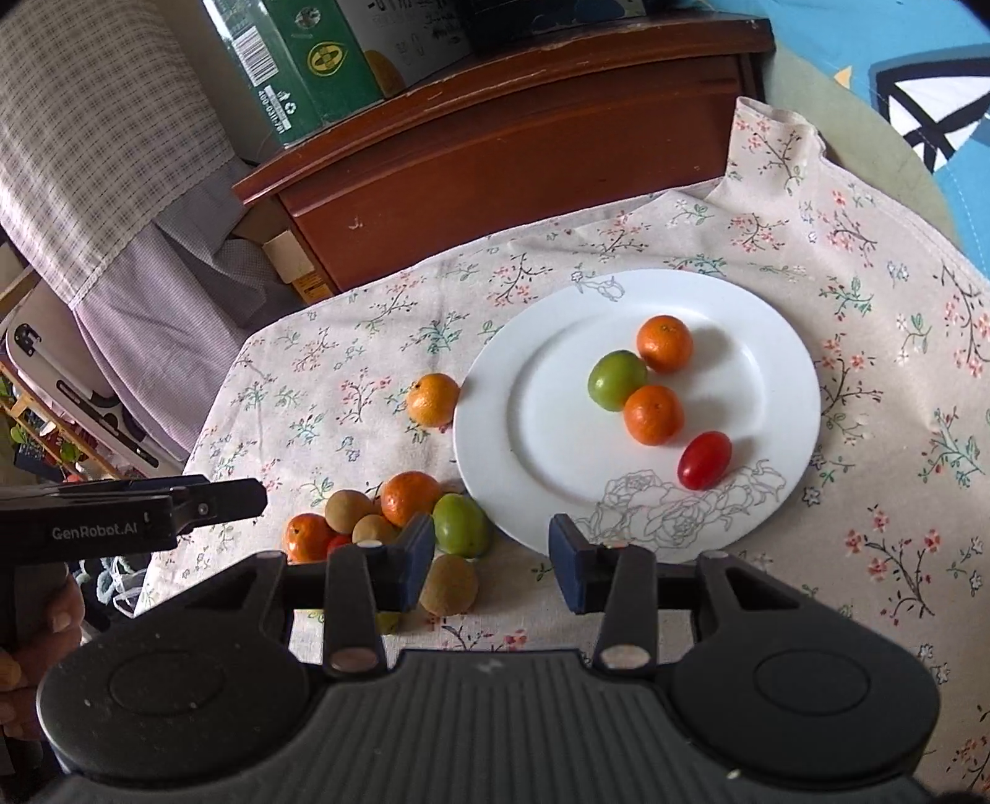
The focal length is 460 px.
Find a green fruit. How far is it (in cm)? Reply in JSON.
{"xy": [615, 379], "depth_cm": 22.7}
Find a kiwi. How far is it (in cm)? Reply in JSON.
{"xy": [448, 585], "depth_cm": 19.7}
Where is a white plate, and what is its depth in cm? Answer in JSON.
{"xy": [786, 346], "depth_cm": 21.4}
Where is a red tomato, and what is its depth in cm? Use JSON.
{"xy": [704, 459], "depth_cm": 18.9}
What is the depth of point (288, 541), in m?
0.246
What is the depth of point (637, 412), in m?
0.210
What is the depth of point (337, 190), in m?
0.371
